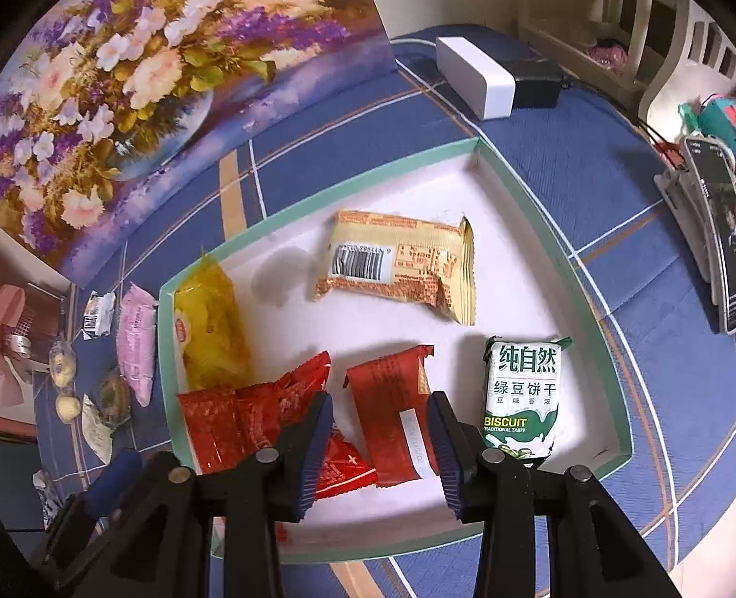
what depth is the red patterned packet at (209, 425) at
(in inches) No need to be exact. 7 inches
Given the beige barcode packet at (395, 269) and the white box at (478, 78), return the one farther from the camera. the white box
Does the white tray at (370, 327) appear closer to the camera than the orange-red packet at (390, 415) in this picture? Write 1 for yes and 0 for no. 0
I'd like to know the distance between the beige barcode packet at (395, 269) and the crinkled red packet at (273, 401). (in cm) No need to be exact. 11 centimetres
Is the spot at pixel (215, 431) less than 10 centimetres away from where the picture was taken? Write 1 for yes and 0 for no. 0
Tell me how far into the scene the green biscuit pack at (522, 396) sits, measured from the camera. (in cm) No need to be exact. 13 centimetres
